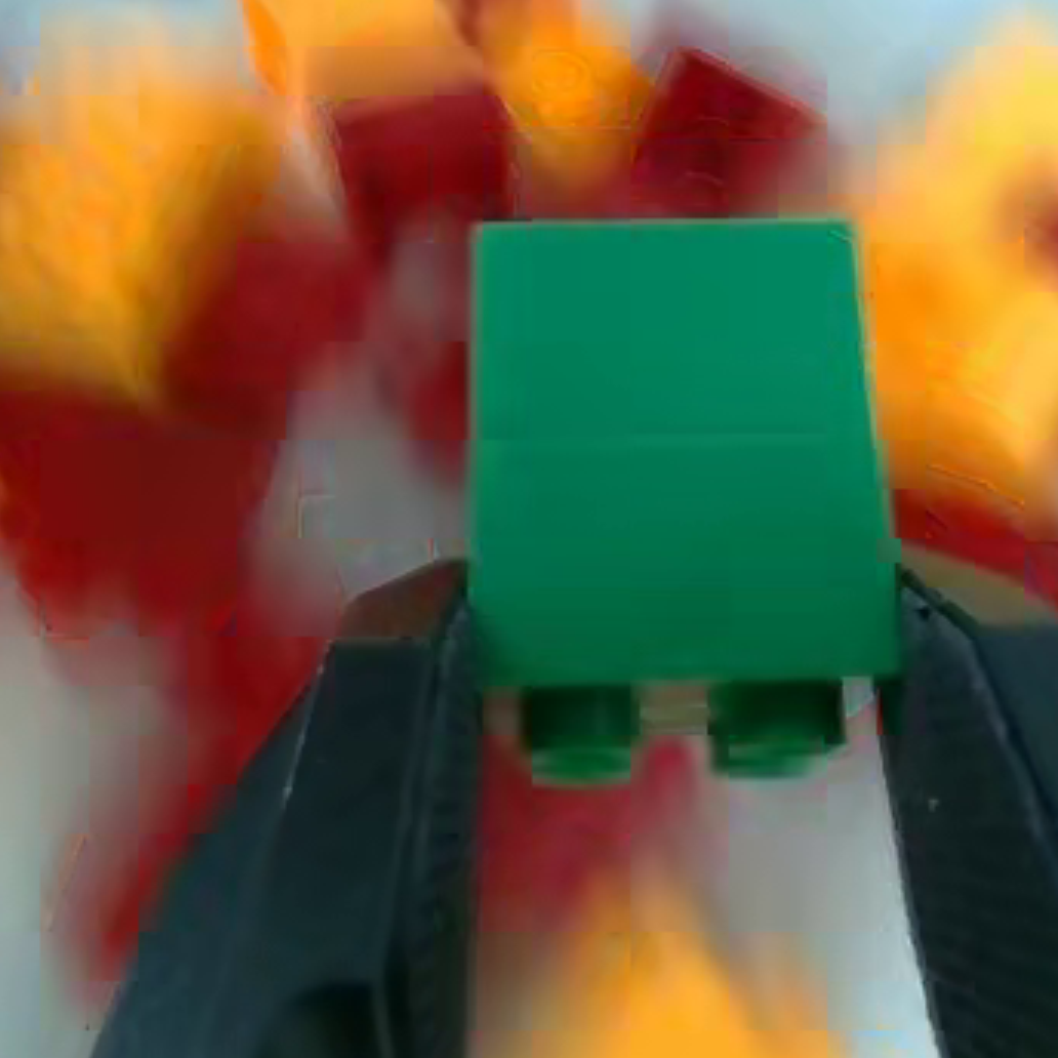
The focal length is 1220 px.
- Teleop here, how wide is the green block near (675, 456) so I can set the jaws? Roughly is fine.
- 3 cm
